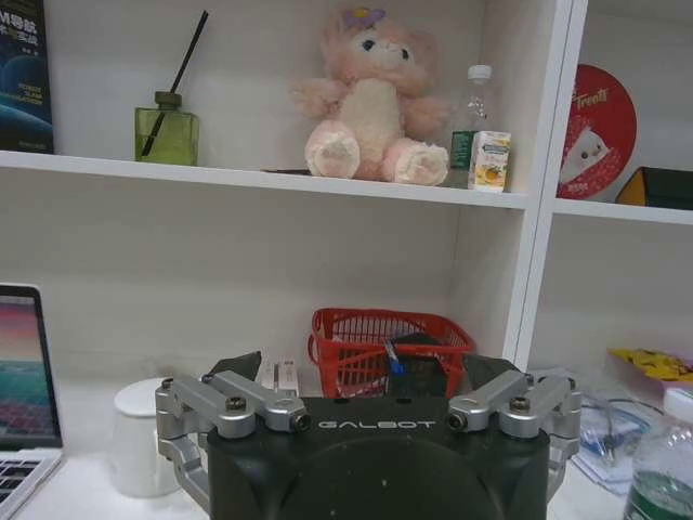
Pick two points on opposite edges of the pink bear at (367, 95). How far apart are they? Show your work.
True span ≈ 21.4 cm
Opposite edges: (292, 93), (433, 98)
Apparent span = √((433 − 292)² + (98 − 93)²) = 141 px
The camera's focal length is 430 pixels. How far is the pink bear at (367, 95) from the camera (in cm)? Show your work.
Depth = focal length × true span ÷ apparent span = 430 × 21.4 ÷ 141 = 65.3 cm
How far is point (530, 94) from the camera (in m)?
0.544
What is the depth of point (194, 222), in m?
0.738
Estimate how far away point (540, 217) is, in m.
0.538
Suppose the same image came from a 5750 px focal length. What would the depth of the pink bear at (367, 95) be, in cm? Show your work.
Depth = focal length × true span ÷ apparent span = 5750 × 21.4 ÷ 141 = 872.7 cm
